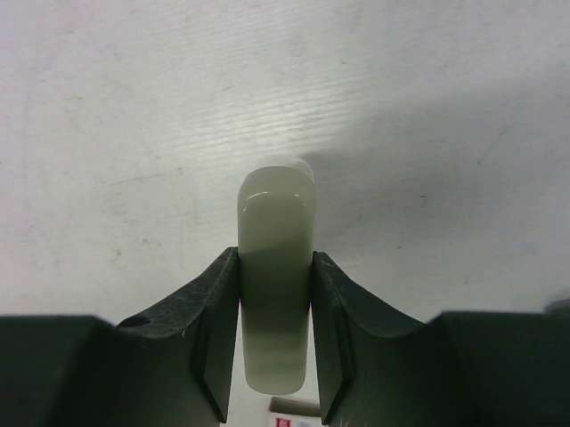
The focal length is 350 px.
1. Estimate the camera's range to pixel x=246, y=278. (Unit: meters)
0.133
2. Estimate the camera's range to the olive-grey bar @ x=274, y=294. (Unit: meters)
0.134
3. Estimate the camera's range to pixel x=58, y=27. (Unit: meters)
0.216
4. Estimate the camera's range to pixel x=451, y=16. (Unit: meters)
0.175
5. Estimate the camera's range to pixel x=165, y=88. (Unit: meters)
0.212
6. Estimate the camera's range to pixel x=269, y=356. (Unit: meters)
0.147
7. distance from camera to pixel x=153, y=203, in meters?
0.231
